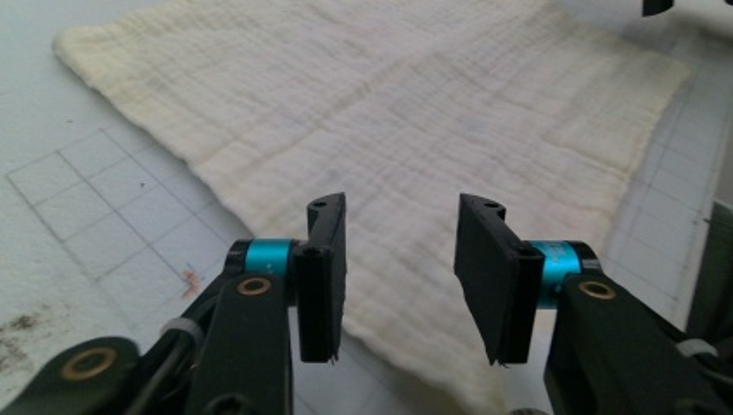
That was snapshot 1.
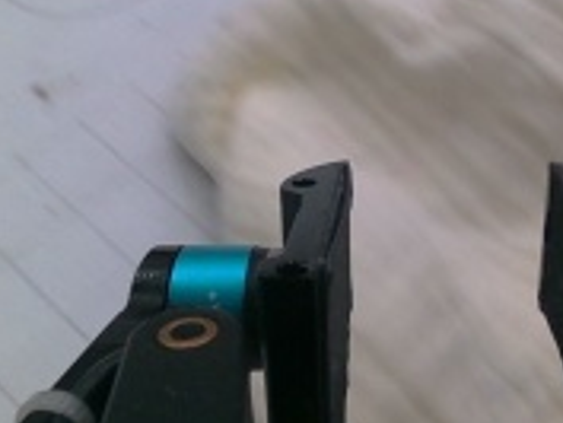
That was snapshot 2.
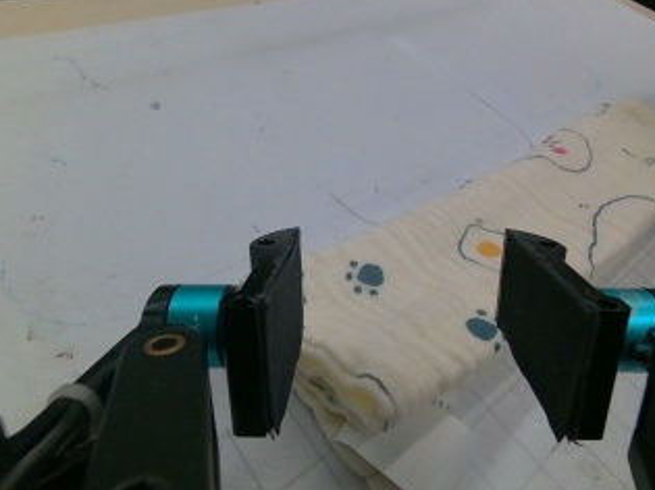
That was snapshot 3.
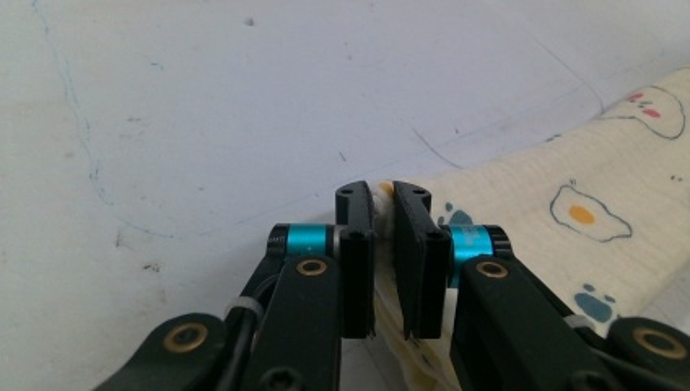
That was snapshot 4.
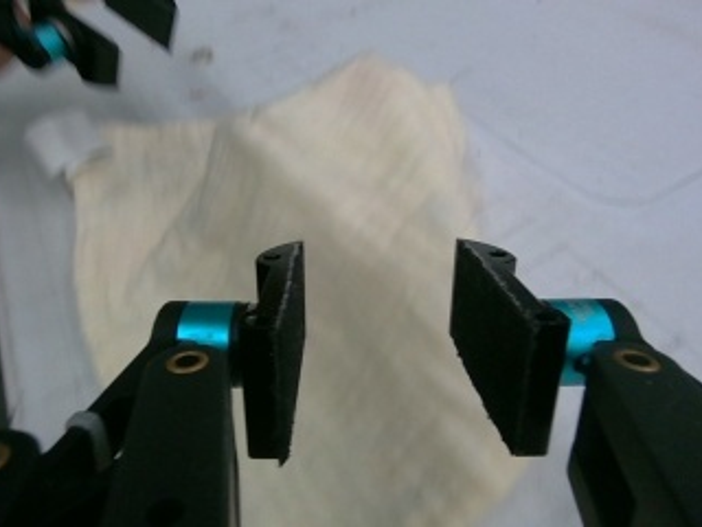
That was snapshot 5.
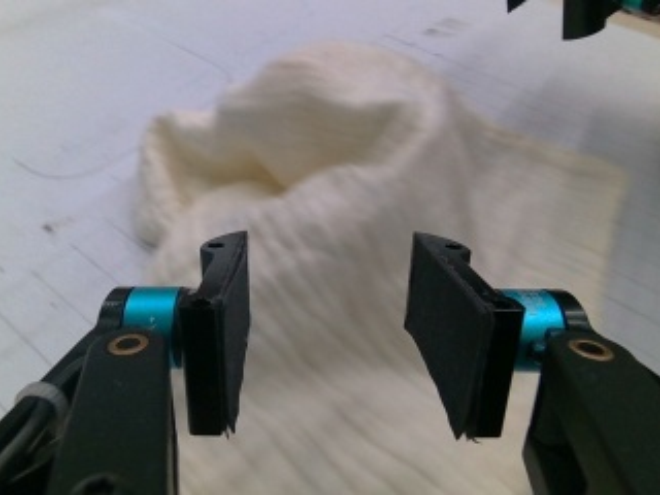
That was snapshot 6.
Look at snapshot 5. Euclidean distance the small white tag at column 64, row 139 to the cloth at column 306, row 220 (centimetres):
16
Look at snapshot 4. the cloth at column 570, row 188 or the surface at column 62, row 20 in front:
cloth at column 570, row 188
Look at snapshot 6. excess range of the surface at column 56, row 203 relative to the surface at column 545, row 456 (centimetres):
13
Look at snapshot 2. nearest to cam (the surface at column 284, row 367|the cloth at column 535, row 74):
surface at column 284, row 367
